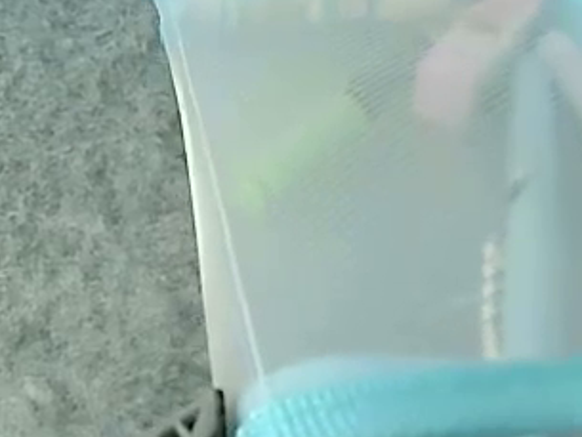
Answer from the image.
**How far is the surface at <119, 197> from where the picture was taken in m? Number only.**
0.268

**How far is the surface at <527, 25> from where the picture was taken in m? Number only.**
0.250

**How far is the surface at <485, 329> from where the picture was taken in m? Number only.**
0.207

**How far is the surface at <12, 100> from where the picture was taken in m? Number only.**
0.298

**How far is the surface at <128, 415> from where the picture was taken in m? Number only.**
0.231

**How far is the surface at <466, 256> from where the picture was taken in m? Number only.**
0.219

